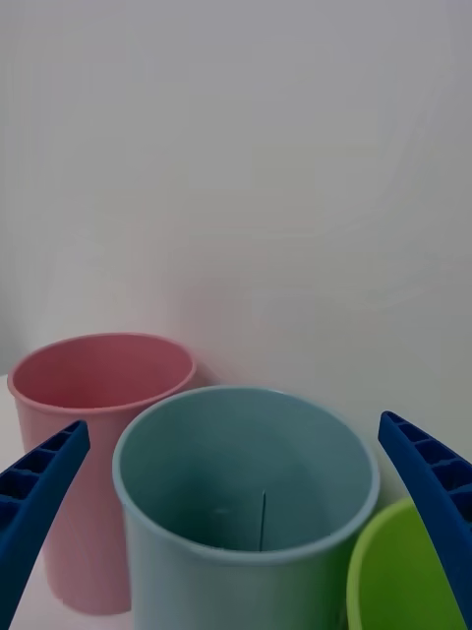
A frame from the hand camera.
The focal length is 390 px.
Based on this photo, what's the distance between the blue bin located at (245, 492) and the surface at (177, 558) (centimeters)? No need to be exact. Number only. 16
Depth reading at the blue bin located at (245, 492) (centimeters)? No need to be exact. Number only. 34
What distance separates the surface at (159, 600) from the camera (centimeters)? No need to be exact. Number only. 21
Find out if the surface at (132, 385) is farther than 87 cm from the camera nope
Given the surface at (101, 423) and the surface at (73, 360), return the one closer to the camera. surface at (101, 423)
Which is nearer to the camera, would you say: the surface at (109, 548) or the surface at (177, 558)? surface at (177, 558)
